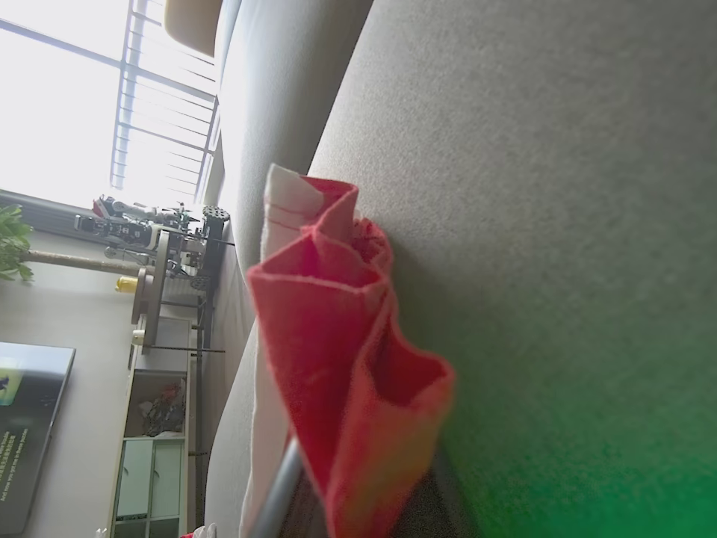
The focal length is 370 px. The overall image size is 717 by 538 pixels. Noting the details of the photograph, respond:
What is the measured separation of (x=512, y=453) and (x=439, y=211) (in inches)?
3.20

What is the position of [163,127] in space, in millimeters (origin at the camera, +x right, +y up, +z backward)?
(-1664, 1213, -3144)

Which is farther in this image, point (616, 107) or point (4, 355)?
point (4, 355)

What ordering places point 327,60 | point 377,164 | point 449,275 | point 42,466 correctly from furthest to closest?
point 42,466, point 327,60, point 377,164, point 449,275

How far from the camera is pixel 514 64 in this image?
0.118m

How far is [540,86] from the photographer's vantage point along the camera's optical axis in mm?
108

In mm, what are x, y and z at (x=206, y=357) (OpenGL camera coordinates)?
(-1125, -658, -2753)

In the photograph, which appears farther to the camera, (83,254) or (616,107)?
(83,254)

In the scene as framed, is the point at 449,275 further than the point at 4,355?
No

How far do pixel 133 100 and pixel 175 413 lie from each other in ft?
8.103

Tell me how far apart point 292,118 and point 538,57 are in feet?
1.453

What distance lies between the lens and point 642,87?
83 millimetres

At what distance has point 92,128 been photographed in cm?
300.3

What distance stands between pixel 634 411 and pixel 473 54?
126 mm

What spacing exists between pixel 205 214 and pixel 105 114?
1.328 metres

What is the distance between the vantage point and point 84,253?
10.025 feet

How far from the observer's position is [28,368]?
87.54 inches

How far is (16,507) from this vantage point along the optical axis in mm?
1713

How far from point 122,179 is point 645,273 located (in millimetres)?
3955

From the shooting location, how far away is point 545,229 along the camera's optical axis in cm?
9.8

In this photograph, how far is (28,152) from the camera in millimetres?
2948

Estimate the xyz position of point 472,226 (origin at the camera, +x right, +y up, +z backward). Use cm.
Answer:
(3.7, 1.4, -12.1)

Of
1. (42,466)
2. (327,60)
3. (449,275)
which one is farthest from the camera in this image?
(42,466)
